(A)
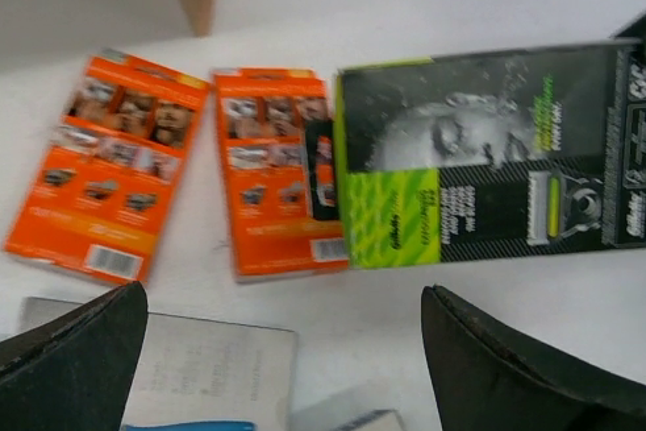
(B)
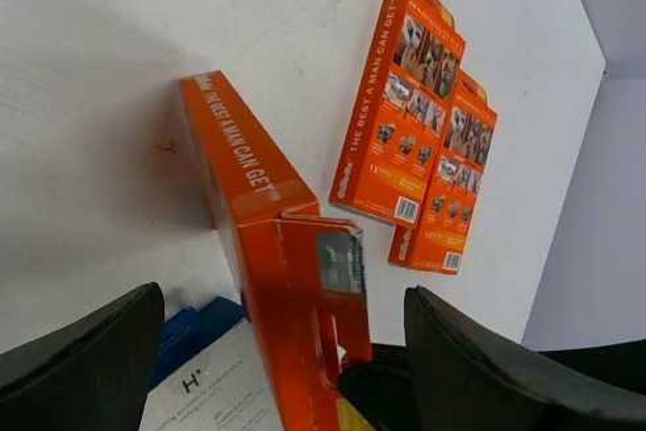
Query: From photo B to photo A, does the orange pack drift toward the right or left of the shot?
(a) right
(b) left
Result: (b) left
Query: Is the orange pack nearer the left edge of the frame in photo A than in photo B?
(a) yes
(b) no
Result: (a) yes
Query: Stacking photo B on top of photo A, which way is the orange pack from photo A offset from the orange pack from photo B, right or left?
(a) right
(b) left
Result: (b) left
